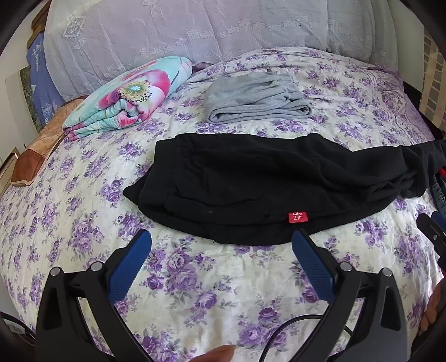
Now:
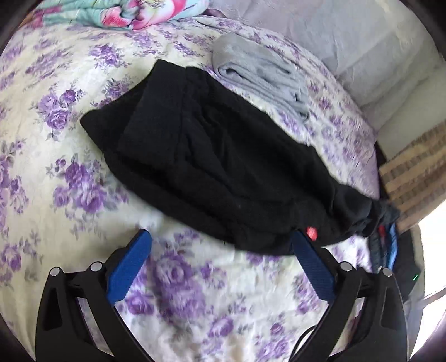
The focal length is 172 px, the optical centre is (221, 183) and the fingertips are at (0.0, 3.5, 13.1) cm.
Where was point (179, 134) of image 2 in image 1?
[168, 183]
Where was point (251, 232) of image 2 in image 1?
[222, 228]
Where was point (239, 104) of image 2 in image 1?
[219, 142]
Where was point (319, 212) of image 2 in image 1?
[308, 194]
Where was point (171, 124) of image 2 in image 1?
[166, 179]
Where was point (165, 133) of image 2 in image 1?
[162, 185]
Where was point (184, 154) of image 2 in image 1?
[173, 193]
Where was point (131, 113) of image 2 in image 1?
[147, 181]
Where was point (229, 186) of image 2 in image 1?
[204, 201]
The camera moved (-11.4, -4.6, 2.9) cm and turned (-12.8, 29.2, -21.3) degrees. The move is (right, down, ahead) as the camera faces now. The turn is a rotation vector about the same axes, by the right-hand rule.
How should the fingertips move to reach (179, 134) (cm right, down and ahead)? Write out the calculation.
In image 1: (168, 183)
Lens distortion: small
With the camera's turn undone = (168, 183) rotated by (12.8, -29.2, 21.3) degrees = (52, 87)
Shift in x = 52 - 179 = -127 px
Pixels from centre = 52 - 221 = -169 px
Depth = (focal length * move right - pixels from centre * move ahead) / shift = (172 * (-11.4) - (-169) * 2.9) / (-127) = (-1960.8 - (-490.1)) / (-127) = -1470.7 / (-127) = 11.6 cm
Right of the camera: about -3.0 cm
Down from the camera: about -3.4 cm
Offset = (right, down, depth) - fingertips = (-3.0, -3.4, 11.6) - (0.0, 3.5, 13.1) = (-3.0, -6.9, -1.5) cm
Between the fingers? no
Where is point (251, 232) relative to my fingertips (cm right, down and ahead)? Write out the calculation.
In image 1: (222, 228)
Lens distortion: small
With the camera's turn undone = (222, 228) rotated by (12.8, -29.2, 21.3) degrees = (117, 172)
Shift in x = 117 - 251 = -134 px
Pixels from centre = 117 - 221 = -104 px
Depth = (focal length * move right - pixels from centre * move ahead) / shift = (172 * (-11.4) - (-104) * 2.9) / (-134) = (-1960.8 - (-301.6)) / (-134) = -1659.2 / (-134) = 12.4 cm
Right of the camera: about 2.3 cm
Down from the camera: about 3.7 cm
Offset = (right, down, depth) - fingertips = (2.3, 3.7, 12.4) - (0.0, 3.5, 13.1) = (2.3, 0.2, -0.7) cm
Between the fingers? maybe
